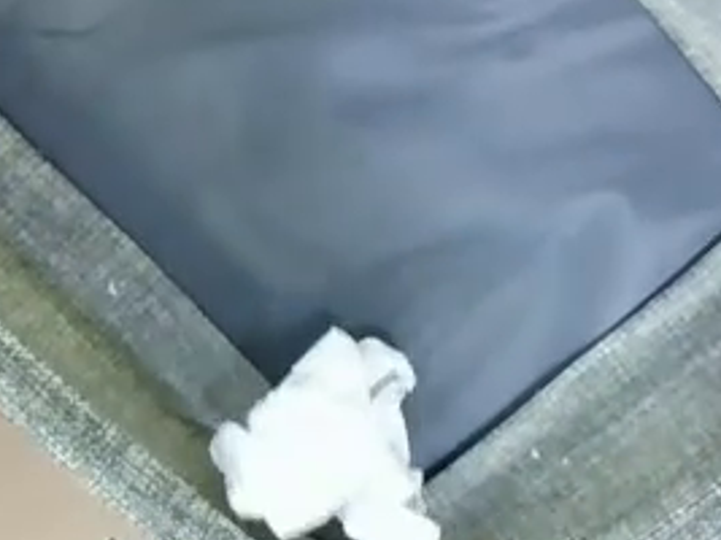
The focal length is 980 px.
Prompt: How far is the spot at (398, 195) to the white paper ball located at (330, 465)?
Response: 7.9 cm.

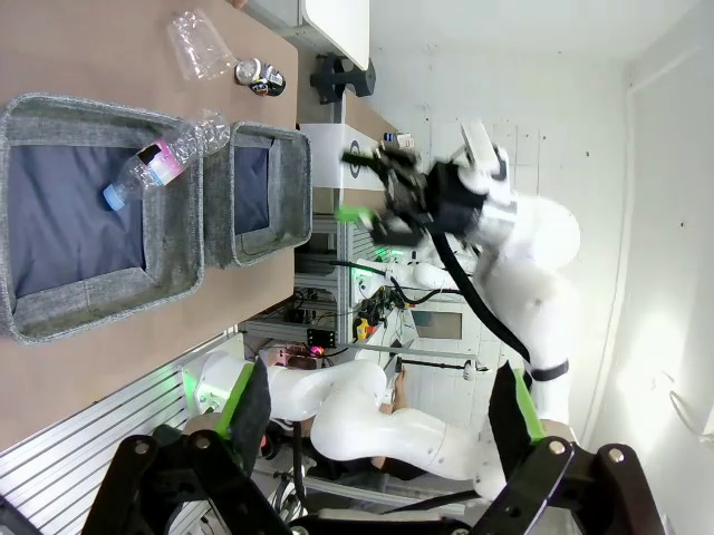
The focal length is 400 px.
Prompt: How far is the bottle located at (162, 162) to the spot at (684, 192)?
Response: 265.2 cm.

